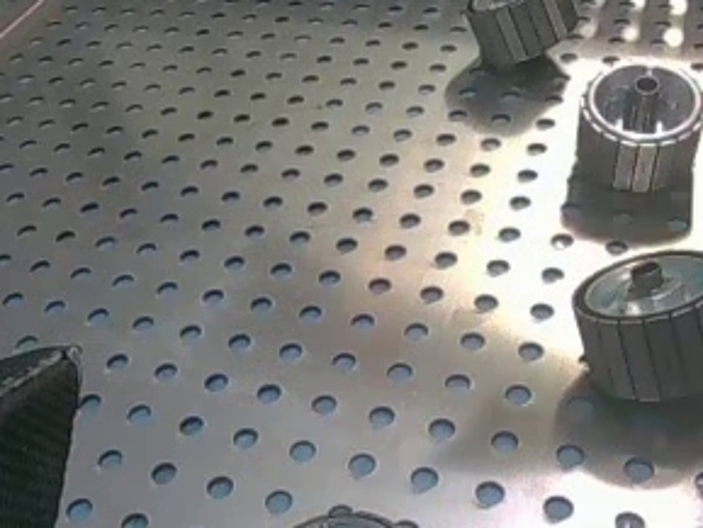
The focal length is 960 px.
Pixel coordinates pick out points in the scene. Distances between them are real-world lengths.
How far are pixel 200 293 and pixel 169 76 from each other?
0.441ft

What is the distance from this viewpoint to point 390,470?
0.227m

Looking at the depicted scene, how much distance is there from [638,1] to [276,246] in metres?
0.191

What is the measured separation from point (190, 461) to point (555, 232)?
12.4 centimetres

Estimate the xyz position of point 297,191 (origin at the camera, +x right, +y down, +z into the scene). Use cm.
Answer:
(-1.8, -2.4, 31.5)

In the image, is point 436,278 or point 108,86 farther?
point 108,86

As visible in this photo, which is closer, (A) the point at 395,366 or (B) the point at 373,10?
(A) the point at 395,366

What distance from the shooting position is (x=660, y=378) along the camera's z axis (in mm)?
216

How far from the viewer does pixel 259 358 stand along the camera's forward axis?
0.849ft

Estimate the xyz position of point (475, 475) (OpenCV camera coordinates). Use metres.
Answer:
(0.028, 0.049, 0.223)

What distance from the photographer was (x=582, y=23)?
1.235 ft

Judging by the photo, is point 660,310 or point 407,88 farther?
point 407,88

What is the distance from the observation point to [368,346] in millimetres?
258

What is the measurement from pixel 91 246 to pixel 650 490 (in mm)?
182

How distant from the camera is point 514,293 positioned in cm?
26.6

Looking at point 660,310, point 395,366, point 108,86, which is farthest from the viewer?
point 108,86

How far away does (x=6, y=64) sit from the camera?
412 millimetres

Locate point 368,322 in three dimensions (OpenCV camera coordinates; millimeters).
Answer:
(5, 16, 266)

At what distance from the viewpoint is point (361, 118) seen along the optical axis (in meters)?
0.343

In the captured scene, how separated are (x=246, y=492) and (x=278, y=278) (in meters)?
0.076

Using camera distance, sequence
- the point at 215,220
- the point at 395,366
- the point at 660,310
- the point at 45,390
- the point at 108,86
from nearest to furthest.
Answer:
the point at 45,390, the point at 660,310, the point at 395,366, the point at 215,220, the point at 108,86

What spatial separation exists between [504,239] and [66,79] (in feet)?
0.674

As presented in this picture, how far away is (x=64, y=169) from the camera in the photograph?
34.0 cm
